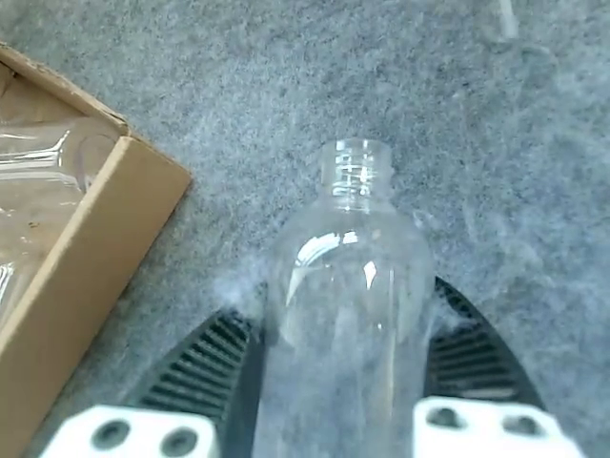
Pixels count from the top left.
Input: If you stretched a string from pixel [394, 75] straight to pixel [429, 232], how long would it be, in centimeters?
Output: Roughly 6.4 centimeters.
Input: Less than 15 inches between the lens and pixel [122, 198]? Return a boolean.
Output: true
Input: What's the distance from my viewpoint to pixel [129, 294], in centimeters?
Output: The depth is 18.1 centimeters.
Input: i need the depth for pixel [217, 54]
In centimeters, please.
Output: Somewhere near 19.8 centimeters.
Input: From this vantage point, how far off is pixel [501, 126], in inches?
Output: Roughly 5.9 inches from the viewpoint.
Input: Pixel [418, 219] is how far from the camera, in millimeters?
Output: 151 millimeters, roughly.
